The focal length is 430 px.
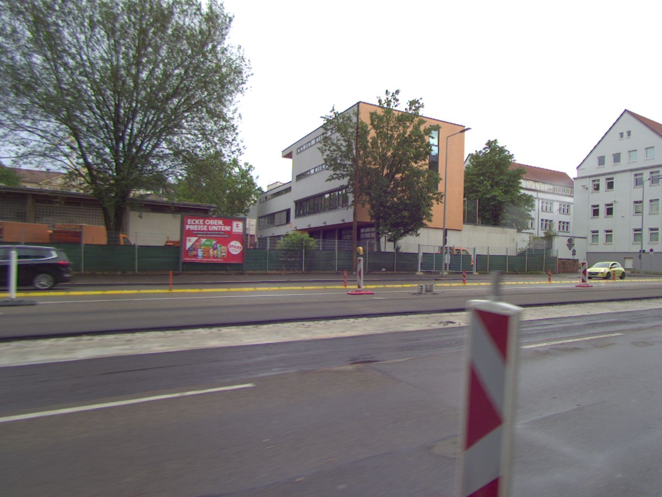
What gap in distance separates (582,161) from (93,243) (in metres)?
67.3

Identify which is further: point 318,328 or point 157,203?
point 157,203

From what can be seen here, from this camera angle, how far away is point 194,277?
2267 centimetres

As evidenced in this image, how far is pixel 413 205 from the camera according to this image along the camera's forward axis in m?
30.9

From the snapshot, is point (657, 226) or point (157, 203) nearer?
point (157, 203)

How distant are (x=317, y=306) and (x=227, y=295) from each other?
11.8 ft

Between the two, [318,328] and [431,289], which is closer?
[318,328]

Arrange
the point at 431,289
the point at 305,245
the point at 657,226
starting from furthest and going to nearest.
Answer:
the point at 657,226, the point at 305,245, the point at 431,289

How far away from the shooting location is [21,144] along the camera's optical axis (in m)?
22.2

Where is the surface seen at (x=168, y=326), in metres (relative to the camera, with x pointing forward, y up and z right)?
(8.19, -1.42, -3.05)

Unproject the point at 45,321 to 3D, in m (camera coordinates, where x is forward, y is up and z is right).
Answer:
(8.11, -1.30, -5.26)

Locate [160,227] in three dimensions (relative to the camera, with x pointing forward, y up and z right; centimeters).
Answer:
(3483, 159, -1362)

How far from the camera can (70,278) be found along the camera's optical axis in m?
17.2

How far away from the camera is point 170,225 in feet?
115

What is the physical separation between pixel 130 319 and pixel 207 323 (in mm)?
1505

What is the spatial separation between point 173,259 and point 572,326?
21.5 m

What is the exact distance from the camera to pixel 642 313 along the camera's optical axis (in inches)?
428

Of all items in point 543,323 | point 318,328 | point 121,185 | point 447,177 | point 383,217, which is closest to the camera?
point 318,328

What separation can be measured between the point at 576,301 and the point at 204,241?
1973 centimetres

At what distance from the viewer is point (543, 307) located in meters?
12.2

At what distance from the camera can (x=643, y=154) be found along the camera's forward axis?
56.6 metres

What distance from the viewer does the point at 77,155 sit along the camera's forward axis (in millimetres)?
24644

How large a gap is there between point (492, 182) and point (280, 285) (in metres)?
47.1
